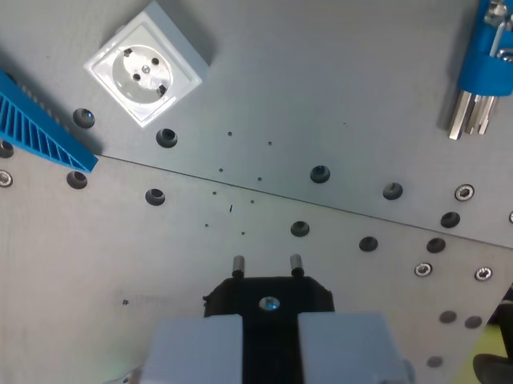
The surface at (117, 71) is 5 cm above the table.
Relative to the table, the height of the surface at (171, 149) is 0 cm.
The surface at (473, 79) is 2 cm above the table.
